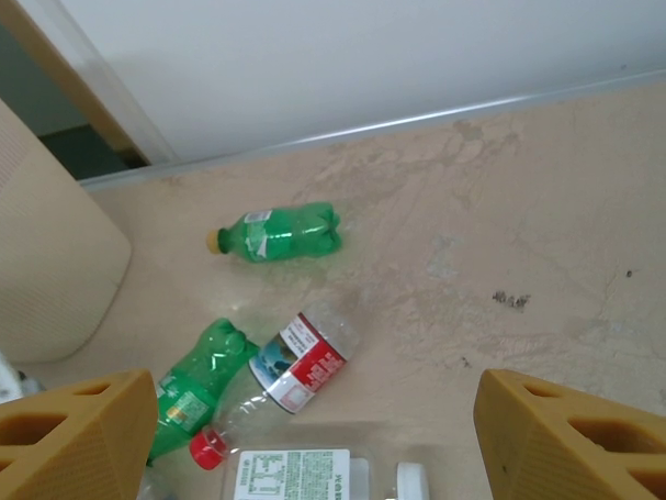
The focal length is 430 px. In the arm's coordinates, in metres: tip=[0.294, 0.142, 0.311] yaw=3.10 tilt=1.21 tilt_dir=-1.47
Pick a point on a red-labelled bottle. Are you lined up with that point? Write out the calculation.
Red-labelled bottle: pixel (298, 362)
Where the gripper would land if it went straight down: below the image
Offset right in the image ≈ -0.098 m
Offset up in the image ≈ 0.120 m
Image right, in the arm's axes = (cos(yaw), sin(yaw)) = (cos(3.10), sin(3.10)) = (-0.999, 0.042)
Image up, in the arm's axes = (-sin(yaw), cos(yaw)) = (-0.042, -0.999)
Move = offset right · image right + offset up · image up = -0.098 · (-0.999, 0.042) + 0.120 · (-0.042, -0.999) = (0.093, -0.124) m
New position = tip + move = (0.294, 0.142) + (0.093, -0.124) = (0.387, 0.018) m
Distance to move = √(0.093² + (-0.124)²) = 0.155 m
Lined up (within 0.02 m)? 0.155 ≥ 0.02, so no
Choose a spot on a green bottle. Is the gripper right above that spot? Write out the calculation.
Green bottle: pixel (200, 386)
Where the gripper would land if it went straight down: below the image
Offset right in the image ≈ -0.199 m
Offset up in the image ≈ 0.116 m
Image right, in the arm's axes = (cos(yaw), sin(yaw)) = (cos(3.10), sin(3.10)) = (-0.999, 0.042)
Image up, in the arm's axes = (-sin(yaw), cos(yaw)) = (-0.042, -0.999)
Move = offset right · image right + offset up · image up = -0.199 · (-0.999, 0.042) + 0.116 · (-0.042, -0.999) = (0.194, -0.124) m
New position = tip + move = (0.294, 0.142) + (0.194, -0.124) = (0.488, 0.018) m
Distance to move = √(0.194² + (-0.124)²) = 0.230 m
Lined up (within 0.02 m)? 0.230 ≥ 0.02, so no
